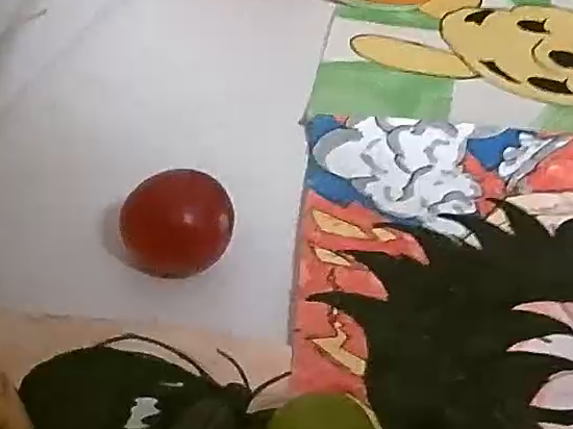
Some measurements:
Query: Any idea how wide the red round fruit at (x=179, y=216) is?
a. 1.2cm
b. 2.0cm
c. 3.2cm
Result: c.
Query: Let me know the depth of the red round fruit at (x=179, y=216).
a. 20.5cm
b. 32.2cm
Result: a.
